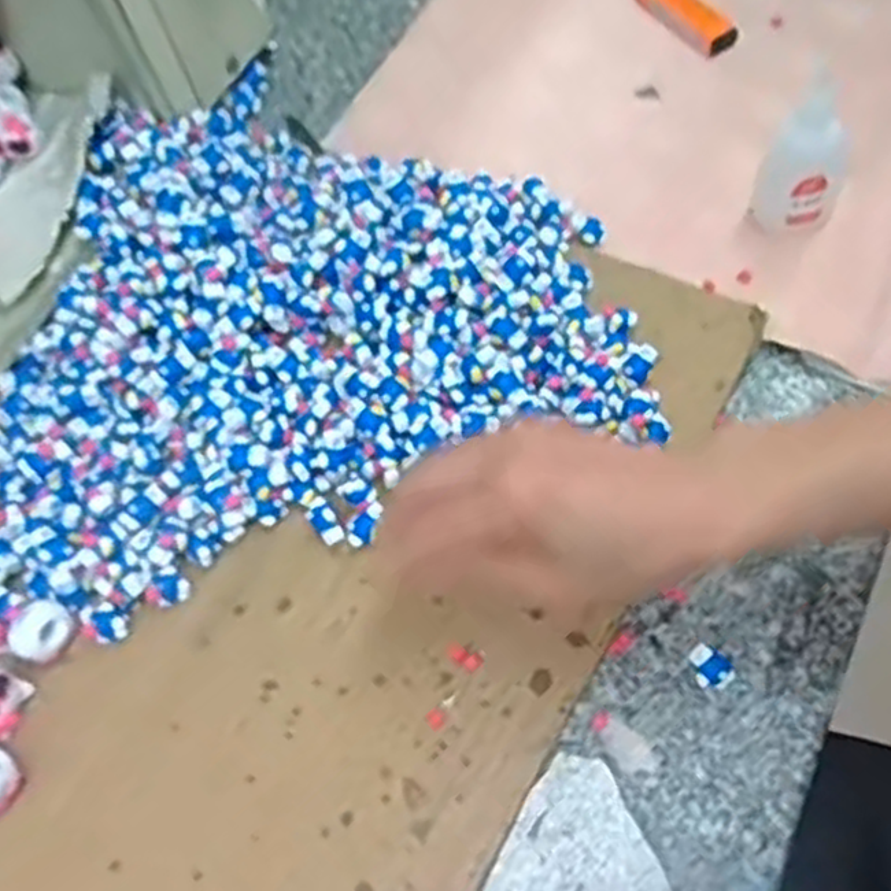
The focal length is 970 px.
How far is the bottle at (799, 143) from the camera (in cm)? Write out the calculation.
Opposite edges: (831, 76), (765, 231)
True size ~ 8.6 cm
Size in pixels = sqrt((831 - 765)**2 + (231 - 76)**2) = 168 px
Distance from the camera = focal length * true size / size in pixels = 970 * 8.6 / 168 = 49.7 cm
